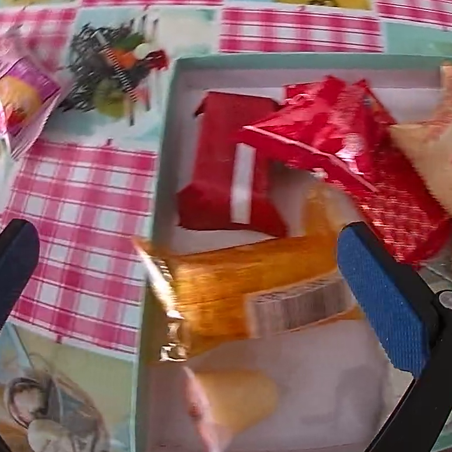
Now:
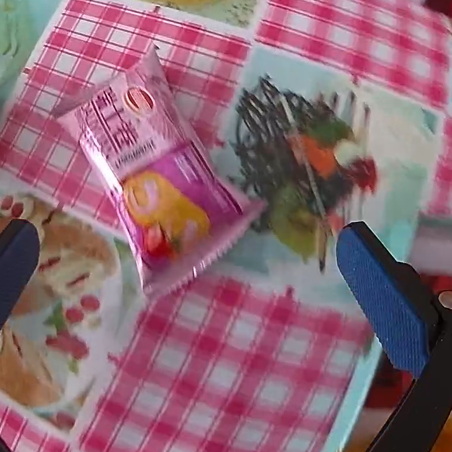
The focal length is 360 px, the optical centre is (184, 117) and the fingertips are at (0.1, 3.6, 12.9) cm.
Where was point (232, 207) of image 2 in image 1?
[50, 83]
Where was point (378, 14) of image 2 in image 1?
out of view
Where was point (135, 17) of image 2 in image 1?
[12, 17]
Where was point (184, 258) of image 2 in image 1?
[31, 124]
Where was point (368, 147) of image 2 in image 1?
[159, 43]
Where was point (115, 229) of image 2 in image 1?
[1, 133]
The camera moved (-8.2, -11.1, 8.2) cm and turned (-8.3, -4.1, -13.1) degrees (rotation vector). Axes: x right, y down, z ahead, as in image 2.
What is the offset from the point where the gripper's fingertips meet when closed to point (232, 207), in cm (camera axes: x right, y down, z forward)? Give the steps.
Same point in image 1: (50, 83)
Lens distortion: small
Corrected for the turn = (50, 83) rotated by (8.3, 4.1, 13.1) degrees = (92, 4)
Disparity in y = 4 - 207 = -203 px
Pixels from centre = 4 - 117 = -113 px
Depth = (focal length * move down - pixels from centre * move ahead) / disparity = (360 * (-11.1) - (-113) * 8.2) / (-203) = (-3996 - (-926.6)) / (-203) = -3069.4 / (-203) = 15.1 cm
Right of the camera: about 2.1 cm
Down from the camera: about 3.9 cm
From the fingertips = (right, down, depth) - fingertips = (2.1, 3.9, 15.1) - (0.1, 3.6, 12.9) = (2.0, 0.3, 2.2) cm
Would the fingertips close on that exact spot? no
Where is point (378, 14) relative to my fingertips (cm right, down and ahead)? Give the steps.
Same point in image 1: out of view, so can't triangulate
Estimated depth: about 19.8 cm
Right of the camera: about 12.3 cm
Down from the camera: about -6.6 cm
From the fingertips = (right, down, depth) - fingertips = (12.3, -6.6, 19.8) - (0.1, 3.6, 12.9) = (12.2, -10.2, 6.9) cm
Would the fingertips close on that exact spot? no
